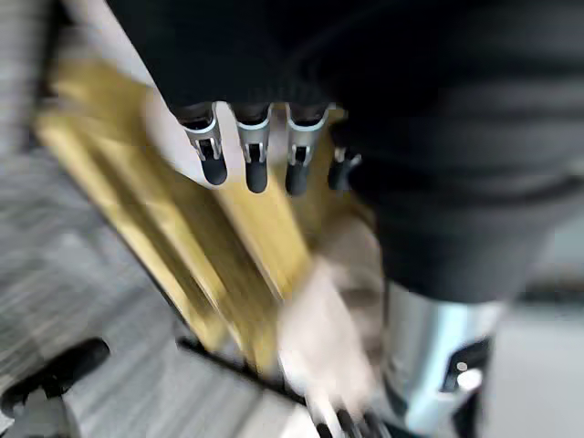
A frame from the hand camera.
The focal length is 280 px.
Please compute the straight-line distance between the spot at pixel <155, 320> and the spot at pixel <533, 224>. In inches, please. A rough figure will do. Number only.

30

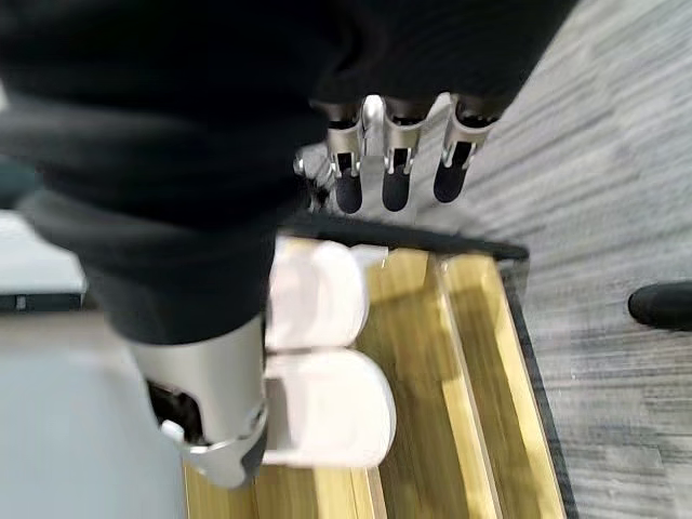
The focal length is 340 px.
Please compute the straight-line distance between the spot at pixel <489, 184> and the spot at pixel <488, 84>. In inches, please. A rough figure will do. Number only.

26

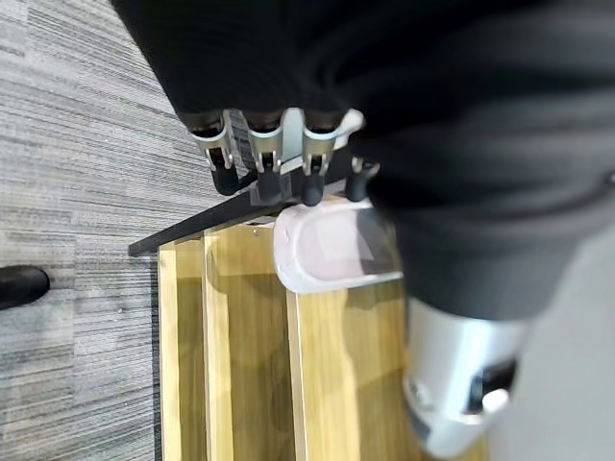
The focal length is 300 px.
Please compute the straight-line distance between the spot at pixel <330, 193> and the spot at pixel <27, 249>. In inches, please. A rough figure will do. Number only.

22

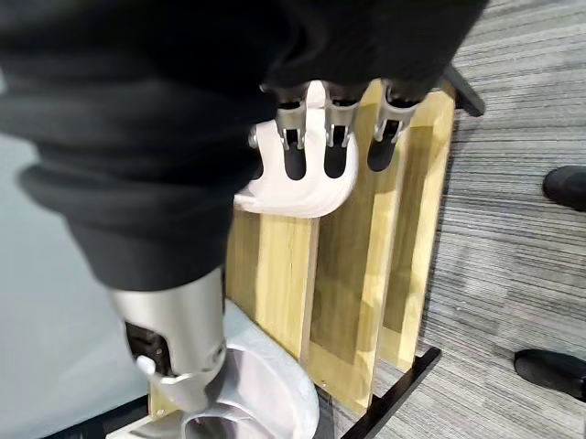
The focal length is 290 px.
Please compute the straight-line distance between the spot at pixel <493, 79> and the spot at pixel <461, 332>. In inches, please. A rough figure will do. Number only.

20

